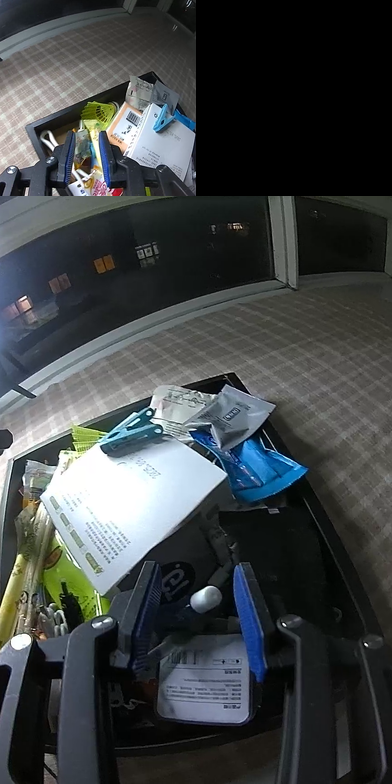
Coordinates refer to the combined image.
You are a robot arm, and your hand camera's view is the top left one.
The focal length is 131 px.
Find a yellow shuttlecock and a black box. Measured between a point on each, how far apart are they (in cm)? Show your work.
Yellow shuttlecock: at (100, 113), depth ≈ 21.7 cm
Black box: at (55, 120), depth ≈ 20.3 cm
Difference in the image plane ≈ 7.4 cm
Depth difference = 21.7 − 20.3 = 1.4 cm
Distance = √(difference in the image plane² + depth difference²) = √(7.4² + 1.4²) = 7.5 cm
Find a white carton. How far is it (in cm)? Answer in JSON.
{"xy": [161, 147], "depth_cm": 16.2}
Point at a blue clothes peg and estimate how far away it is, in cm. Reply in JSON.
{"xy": [163, 119], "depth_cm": 17.2}
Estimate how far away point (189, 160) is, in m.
0.153
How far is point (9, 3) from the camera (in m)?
0.235
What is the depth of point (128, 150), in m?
0.170
